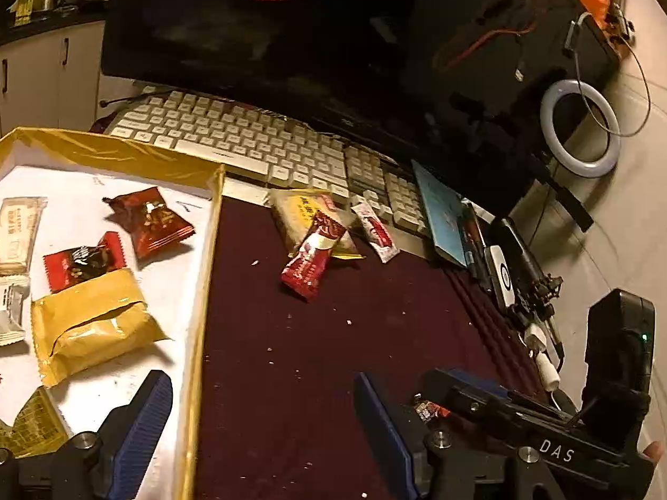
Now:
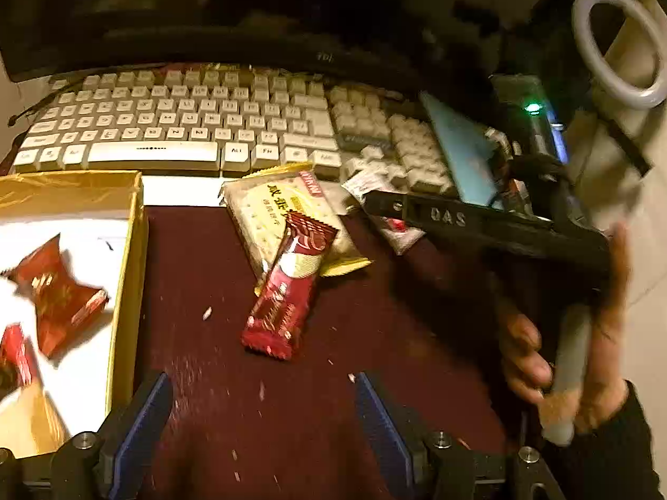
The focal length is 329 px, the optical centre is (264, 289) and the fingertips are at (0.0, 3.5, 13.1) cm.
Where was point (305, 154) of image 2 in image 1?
[325, 185]
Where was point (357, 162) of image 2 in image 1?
[359, 198]
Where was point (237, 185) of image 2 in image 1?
[280, 193]
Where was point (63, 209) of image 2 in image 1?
[151, 176]
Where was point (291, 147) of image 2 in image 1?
[316, 178]
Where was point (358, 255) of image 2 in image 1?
[356, 252]
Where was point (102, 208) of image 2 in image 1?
[183, 183]
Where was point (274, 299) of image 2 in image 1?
[303, 259]
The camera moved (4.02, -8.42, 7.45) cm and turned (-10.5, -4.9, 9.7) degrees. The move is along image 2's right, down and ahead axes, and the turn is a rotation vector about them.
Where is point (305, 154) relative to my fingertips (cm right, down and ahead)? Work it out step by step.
In image 1: (325, 185)
Lens distortion: small
Corrected for the turn = (325, 185) rotated by (10.5, 4.9, -9.7) degrees = (335, 99)
Disparity in y = 99 - 154 = -55 px
Pixels from centre = 99 - 289 = -190 px
Depth = (focal length · move down - pixels from centre · move ahead) / disparity = (329 · (-8.42) - (-190) · 7.45) / (-55) = (-2770.18 - (-1415.5)) / (-55) = -1354.68 / (-55) = 24.6 cm
Right of the camera ≈ 3.2 cm
Down from the camera ≈ -10.8 cm
Offset = (right, down, depth) - fingertips = (3.2, -10.8, 24.6) - (0.0, 3.5, 13.1) = (3.2, -14.3, 11.5) cm
Between the fingers? no
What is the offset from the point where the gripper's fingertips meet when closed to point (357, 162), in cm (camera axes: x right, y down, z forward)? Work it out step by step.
In image 1: (359, 198)
Lens distortion: small
Corrected for the turn = (359, 198) rotated by (10.5, 4.9, -9.7) degrees = (375, 106)
Disparity in y = 106 - 162 = -56 px
Pixels from centre = 106 - 289 = -183 px
Depth = (focal length · move down - pixels from centre · move ahead) / disparity = (329 · (-8.42) - (-183) · 7.45) / (-56) = (-2770.18 - (-1363.35)) / (-56) = -1406.83 / (-56) = 25.1 cm
Right of the camera ≈ 7.7 cm
Down from the camera ≈ -10.6 cm
Offset = (right, down, depth) - fingertips = (7.7, -10.6, 25.1) - (0.0, 3.5, 13.1) = (7.7, -14.1, 12.0) cm
Between the fingers? no
